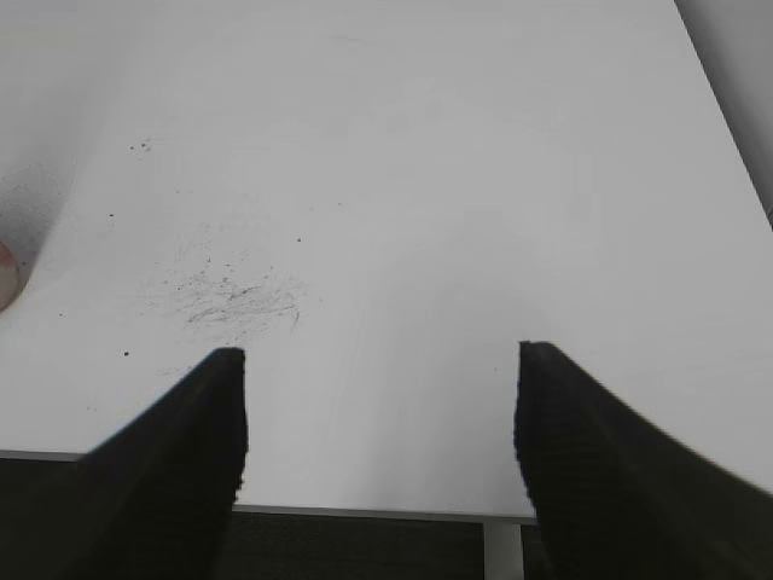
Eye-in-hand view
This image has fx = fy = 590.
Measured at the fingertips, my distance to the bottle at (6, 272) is 368mm.
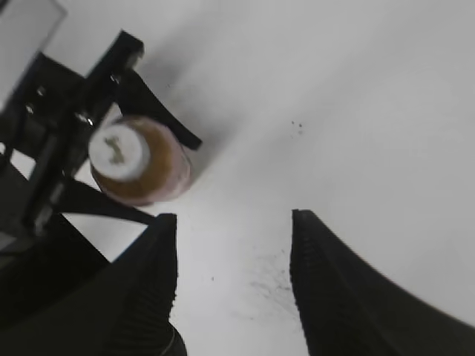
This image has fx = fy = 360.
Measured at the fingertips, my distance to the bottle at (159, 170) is 142mm.
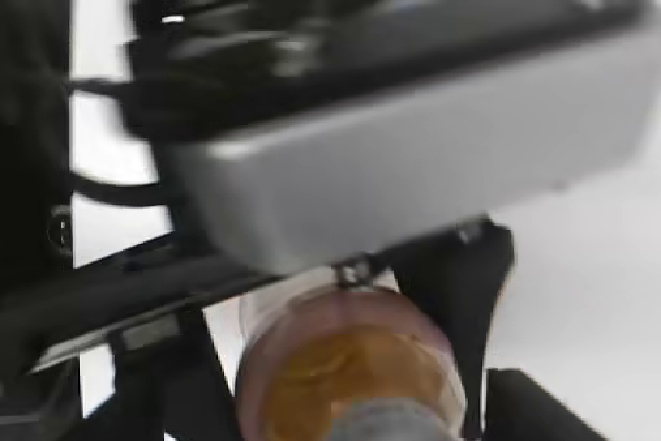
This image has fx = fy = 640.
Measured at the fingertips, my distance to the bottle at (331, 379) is 20mm.
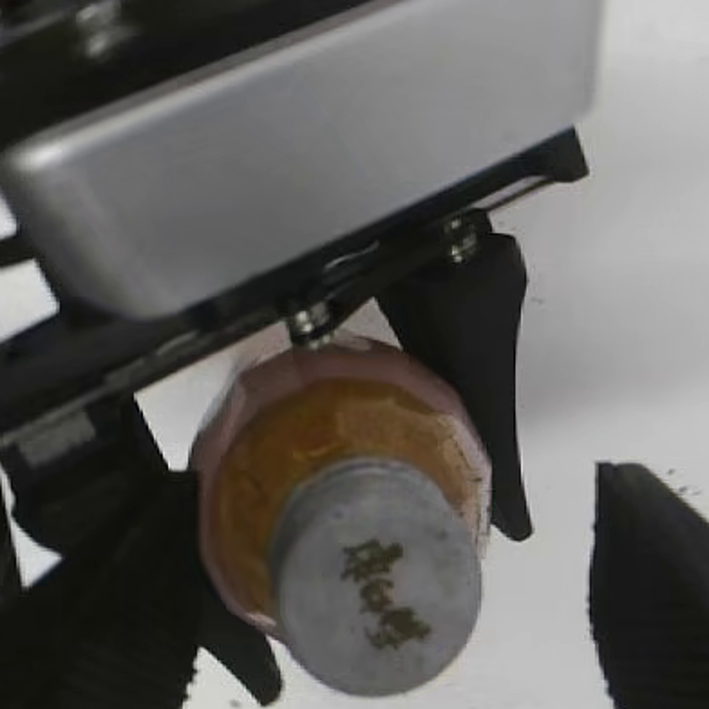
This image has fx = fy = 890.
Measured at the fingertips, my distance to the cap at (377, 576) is 7mm.
